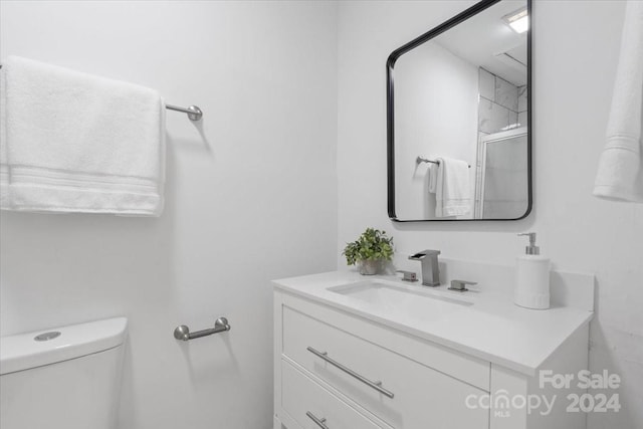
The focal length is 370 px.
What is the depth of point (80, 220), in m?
1.00
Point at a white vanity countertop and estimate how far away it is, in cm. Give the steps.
Position in the image: (460, 326)
Endpoints: (273, 283), (563, 341)
Apparent span = √((563 - 273)² + (341 - 283)²) = 296 px
Physical span ≈ 59.8 cm
Depth = focal length × physical span / apparent span = 370 × 59.8 / 296 = 74.8 cm
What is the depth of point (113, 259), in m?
1.05
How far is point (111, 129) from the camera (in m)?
0.96
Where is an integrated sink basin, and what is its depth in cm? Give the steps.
Position in the image: (402, 299)
Endpoints: (328, 288), (471, 304)
Apparent span = √((471 - 328)² + (304 - 288)²) = 144 px
Physical span ≈ 42.8 cm
Depth = focal length × physical span / apparent span = 370 × 42.8 / 144 = 110.0 cm
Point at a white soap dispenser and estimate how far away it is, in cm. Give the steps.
Position in the image: (531, 277)
Endpoints: (531, 232), (532, 307)
Apparent span = √((532 - 531)² + (307 - 232)²) = 75 px
Physical span ≈ 17.6 cm
Depth = focal length × physical span / apparent span = 370 × 17.6 / 75 = 86.8 cm
